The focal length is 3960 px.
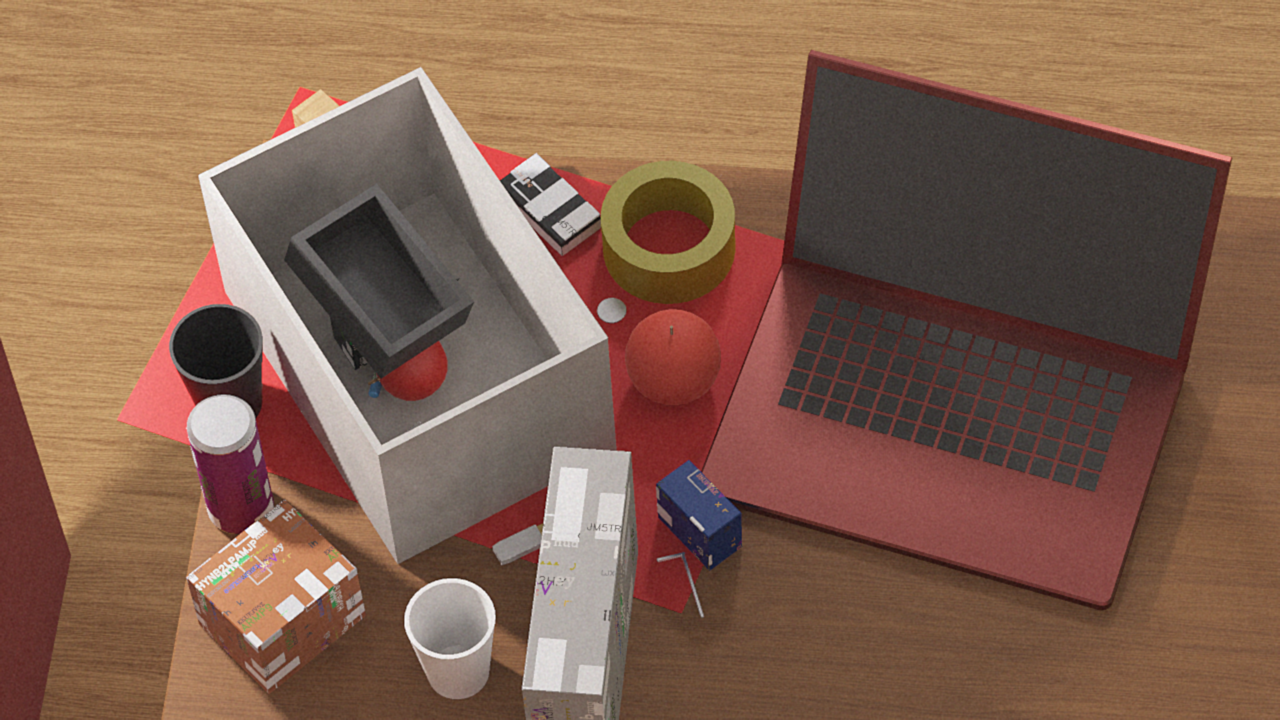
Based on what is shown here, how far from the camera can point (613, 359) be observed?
3.220 metres

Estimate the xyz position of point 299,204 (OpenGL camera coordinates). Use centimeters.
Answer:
(-27.7, 12.6, -321.7)

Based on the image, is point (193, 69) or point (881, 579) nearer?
point (881, 579)

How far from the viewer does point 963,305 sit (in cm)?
321.5

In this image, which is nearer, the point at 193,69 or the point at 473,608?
the point at 473,608

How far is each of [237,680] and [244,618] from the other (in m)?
0.080

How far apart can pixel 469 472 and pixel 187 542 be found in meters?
1.034

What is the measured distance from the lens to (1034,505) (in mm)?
3121

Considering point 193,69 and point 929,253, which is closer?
point 929,253

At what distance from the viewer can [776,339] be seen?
321.0 centimetres

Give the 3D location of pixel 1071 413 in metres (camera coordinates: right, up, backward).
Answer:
(0.345, -0.043, -3.164)

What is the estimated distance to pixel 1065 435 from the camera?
10.346ft

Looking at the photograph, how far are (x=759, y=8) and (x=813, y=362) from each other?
1.250 metres

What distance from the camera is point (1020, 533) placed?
310.8 cm

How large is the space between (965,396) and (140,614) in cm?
115.6

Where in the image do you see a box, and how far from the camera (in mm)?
(583, 589), 2931 mm

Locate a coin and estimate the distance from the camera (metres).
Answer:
(611, 310), 3.243 metres

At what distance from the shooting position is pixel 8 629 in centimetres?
379.4

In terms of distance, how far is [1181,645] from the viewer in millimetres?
3065
